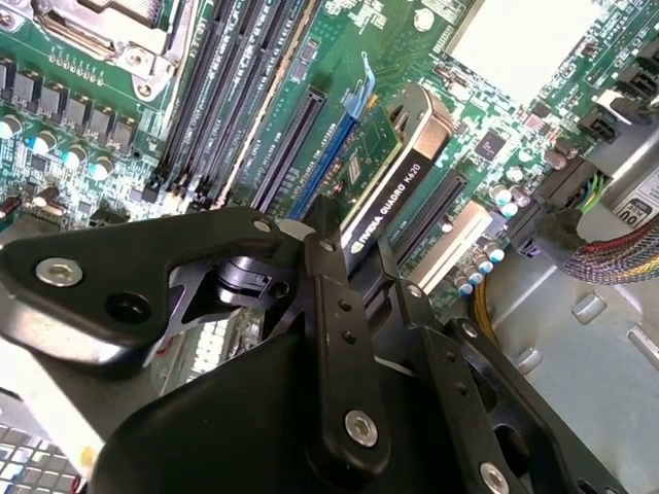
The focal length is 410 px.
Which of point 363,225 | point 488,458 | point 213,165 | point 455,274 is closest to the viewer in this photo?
point 488,458

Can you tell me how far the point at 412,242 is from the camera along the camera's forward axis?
0.221 meters

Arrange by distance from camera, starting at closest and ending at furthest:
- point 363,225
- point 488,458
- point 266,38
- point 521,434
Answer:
point 488,458 → point 521,434 → point 363,225 → point 266,38

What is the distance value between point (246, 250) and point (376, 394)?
4.9 centimetres

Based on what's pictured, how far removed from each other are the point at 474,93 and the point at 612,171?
0.080 m

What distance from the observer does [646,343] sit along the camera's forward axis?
0.509 ft

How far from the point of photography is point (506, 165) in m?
0.205

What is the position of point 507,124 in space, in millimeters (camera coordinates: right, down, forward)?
(85, -58, 193)

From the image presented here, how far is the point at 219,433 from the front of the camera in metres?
0.060

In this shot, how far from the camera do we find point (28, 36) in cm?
16.6

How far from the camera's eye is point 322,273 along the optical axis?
0.102m

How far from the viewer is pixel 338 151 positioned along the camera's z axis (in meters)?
0.197

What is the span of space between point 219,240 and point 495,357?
8.0cm

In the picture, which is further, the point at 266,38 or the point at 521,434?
the point at 266,38

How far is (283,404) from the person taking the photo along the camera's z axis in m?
0.070

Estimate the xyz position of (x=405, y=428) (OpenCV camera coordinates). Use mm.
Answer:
(14, 34, 76)

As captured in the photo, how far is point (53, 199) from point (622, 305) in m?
0.268

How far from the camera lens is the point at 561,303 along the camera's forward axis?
19.4 centimetres

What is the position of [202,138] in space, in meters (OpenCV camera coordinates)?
(-0.059, -0.050, 0.190)

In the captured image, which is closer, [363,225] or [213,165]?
[363,225]

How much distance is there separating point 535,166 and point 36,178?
249 millimetres

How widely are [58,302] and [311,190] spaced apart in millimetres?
154

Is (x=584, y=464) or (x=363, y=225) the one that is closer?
(x=584, y=464)
